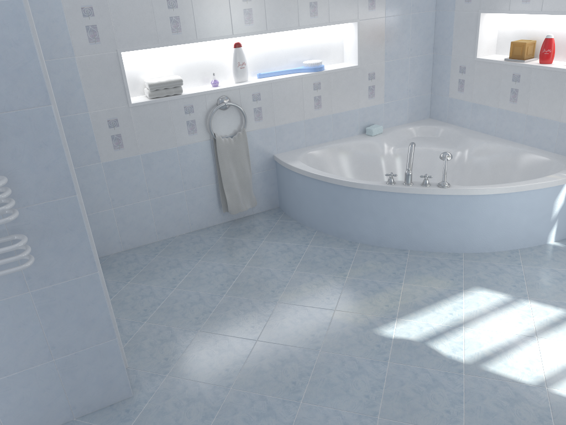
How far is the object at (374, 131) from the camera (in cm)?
404.2
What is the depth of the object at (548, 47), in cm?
328.4
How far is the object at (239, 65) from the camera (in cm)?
349.7
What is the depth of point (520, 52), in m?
3.41
